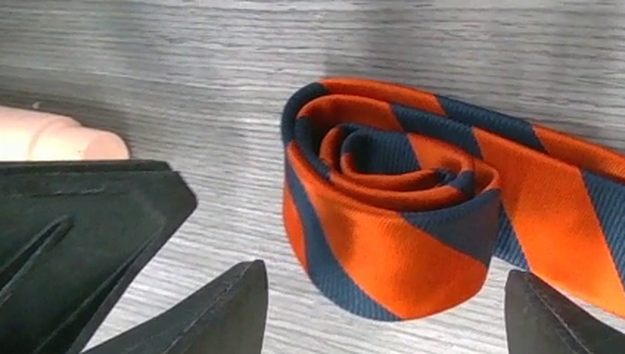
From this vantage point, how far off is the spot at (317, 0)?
Depth: 18.7cm.
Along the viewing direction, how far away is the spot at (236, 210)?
Around 23.1cm.
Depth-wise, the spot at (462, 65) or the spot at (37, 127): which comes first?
The spot at (462, 65) is closer to the camera.
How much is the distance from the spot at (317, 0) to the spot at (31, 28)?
Around 11.9cm, point to point.
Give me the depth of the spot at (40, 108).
26.1cm from the camera.
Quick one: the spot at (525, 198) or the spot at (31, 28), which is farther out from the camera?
The spot at (31, 28), it's more distant.
